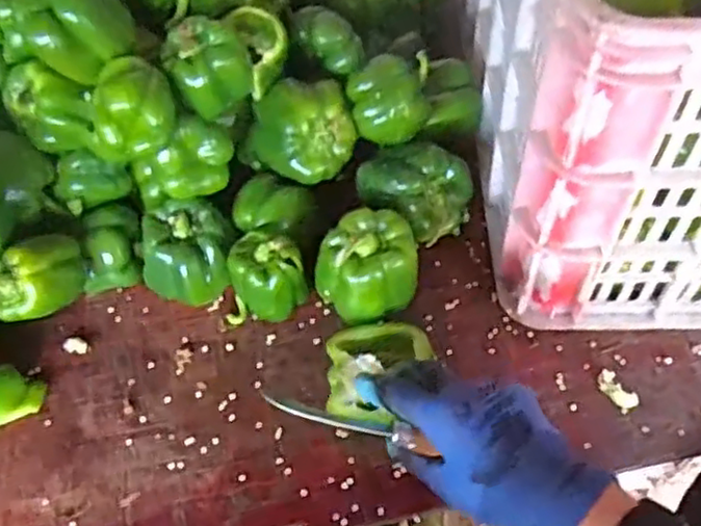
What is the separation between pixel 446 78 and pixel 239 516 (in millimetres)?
417

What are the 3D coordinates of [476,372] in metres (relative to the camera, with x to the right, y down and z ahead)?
(0.100, 0.087, 0.559)

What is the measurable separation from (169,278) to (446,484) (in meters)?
0.276

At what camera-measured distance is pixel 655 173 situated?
1.452 feet

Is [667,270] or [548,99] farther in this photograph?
[667,270]

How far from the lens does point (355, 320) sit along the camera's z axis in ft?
1.834

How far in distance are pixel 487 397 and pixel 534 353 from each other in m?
0.141

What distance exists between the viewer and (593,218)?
1.559 feet

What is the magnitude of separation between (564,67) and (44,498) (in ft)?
1.515

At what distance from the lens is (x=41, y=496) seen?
51.7 centimetres

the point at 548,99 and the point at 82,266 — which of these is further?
the point at 82,266

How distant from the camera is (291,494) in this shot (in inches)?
20.05

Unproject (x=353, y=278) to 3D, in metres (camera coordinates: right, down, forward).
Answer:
(0.002, 0.011, 0.536)

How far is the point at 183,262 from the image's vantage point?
560 millimetres

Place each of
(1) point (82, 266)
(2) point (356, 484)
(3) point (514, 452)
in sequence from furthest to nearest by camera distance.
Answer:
(1) point (82, 266)
(2) point (356, 484)
(3) point (514, 452)

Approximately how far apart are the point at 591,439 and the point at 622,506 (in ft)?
0.417

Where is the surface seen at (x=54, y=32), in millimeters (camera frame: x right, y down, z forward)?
(-213, -166, 508)

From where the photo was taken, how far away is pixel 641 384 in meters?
0.547

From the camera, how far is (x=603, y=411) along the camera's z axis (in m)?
0.535

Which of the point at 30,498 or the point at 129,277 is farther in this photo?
the point at 129,277

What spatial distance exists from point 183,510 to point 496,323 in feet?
0.927

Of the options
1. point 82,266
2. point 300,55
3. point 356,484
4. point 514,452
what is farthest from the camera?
point 300,55

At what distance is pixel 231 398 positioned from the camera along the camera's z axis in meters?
0.554
